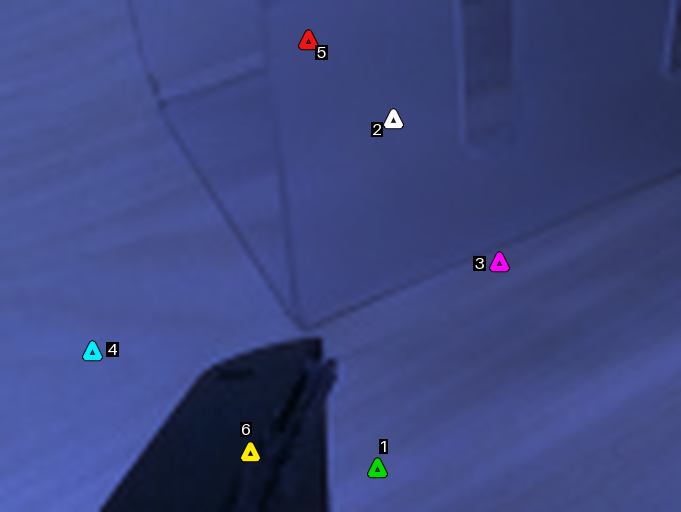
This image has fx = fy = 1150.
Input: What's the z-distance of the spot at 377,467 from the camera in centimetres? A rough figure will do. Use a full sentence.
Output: The z-distance from the camera to the spot at 377,467 is 18 centimetres.
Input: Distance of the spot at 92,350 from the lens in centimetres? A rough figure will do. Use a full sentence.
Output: The photo places the spot at 92,350 at a depth of 20 centimetres.
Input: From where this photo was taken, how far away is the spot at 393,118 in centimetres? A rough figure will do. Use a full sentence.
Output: The camera depth at the spot at 393,118 is 17 centimetres.
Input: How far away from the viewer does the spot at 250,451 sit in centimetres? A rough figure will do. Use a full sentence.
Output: The camera sees the spot at 250,451 at a depth of 9 centimetres.
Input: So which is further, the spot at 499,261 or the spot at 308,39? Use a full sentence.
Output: In terms of distance to the camera, between the spot at 499,261 and the spot at 308,39 the larger belongs to the spot at 499,261.
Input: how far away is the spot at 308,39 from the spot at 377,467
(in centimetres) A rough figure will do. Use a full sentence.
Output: The estimated distance from the spot at 308,39 to the spot at 377,467 is 7 centimetres.
